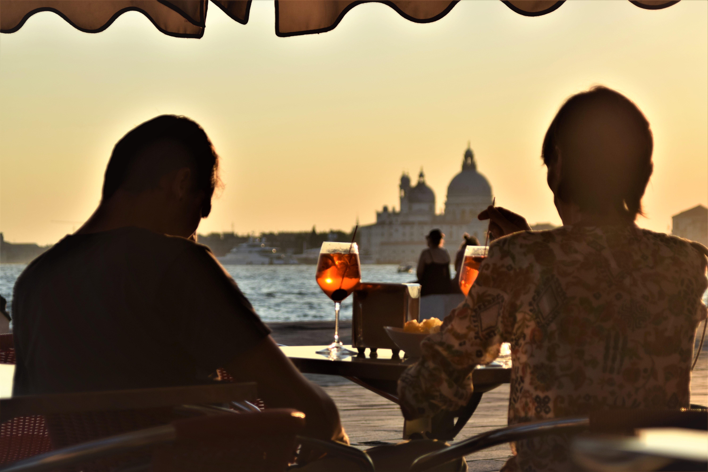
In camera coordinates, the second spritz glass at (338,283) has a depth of 2.18 m.
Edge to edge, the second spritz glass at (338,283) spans 0.08 m.
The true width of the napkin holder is 0.15 m.
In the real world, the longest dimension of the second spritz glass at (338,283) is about 0.22 m.
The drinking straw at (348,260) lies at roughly 2.19 m from the camera.
